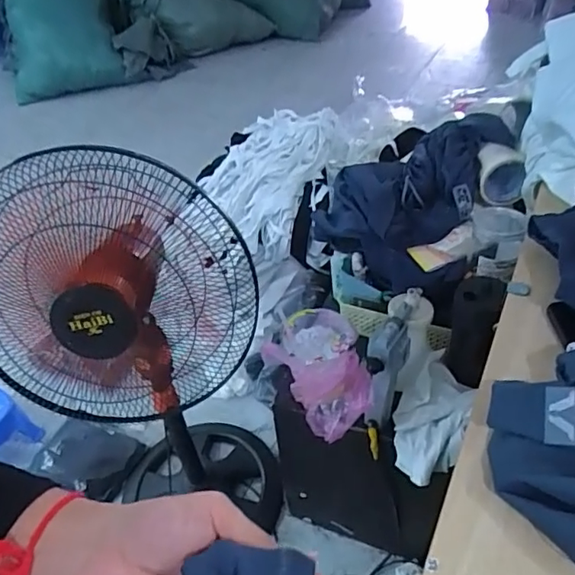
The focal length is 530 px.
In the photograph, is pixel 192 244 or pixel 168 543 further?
pixel 192 244

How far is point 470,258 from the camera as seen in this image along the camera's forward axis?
38.05 inches

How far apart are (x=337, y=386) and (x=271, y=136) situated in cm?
89.3

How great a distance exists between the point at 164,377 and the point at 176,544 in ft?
2.444

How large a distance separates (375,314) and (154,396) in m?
0.458

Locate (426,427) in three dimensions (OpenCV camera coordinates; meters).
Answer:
(0.234, 0.235, 0.897)

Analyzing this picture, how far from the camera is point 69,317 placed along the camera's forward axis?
718mm

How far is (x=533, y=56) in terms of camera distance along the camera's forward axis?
3.347ft

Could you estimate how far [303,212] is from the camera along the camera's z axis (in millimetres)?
1377

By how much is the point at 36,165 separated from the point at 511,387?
0.643 metres

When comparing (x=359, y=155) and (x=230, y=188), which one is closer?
(x=359, y=155)

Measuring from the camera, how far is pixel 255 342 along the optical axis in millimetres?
1480

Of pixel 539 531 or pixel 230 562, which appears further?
pixel 539 531

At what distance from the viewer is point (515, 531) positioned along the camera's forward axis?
42.6cm

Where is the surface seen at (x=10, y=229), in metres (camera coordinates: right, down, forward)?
(-0.416, -0.086, 0.801)

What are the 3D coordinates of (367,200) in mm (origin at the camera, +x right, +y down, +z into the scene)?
(158, -173, 1056)

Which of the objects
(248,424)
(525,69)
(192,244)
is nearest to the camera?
(192,244)

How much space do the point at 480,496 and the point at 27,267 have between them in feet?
2.369

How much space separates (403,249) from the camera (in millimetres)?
992

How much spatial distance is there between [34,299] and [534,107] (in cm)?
90.7

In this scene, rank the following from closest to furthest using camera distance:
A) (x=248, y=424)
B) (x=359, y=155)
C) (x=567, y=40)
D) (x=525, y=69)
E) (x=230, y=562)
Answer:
1. (x=230, y=562)
2. (x=567, y=40)
3. (x=525, y=69)
4. (x=359, y=155)
5. (x=248, y=424)

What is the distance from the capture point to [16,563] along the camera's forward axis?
30.5 cm

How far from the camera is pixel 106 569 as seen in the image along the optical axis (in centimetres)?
30.0
